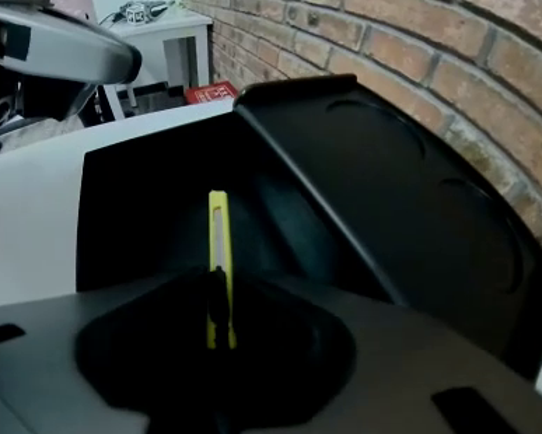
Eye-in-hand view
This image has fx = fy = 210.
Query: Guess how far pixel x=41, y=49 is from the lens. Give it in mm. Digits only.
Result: 42
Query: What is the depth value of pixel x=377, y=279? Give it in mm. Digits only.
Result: 94
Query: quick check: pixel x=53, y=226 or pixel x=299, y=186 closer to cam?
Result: pixel x=299, y=186
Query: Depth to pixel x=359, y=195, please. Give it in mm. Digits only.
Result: 114
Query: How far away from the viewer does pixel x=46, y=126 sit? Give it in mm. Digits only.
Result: 1155
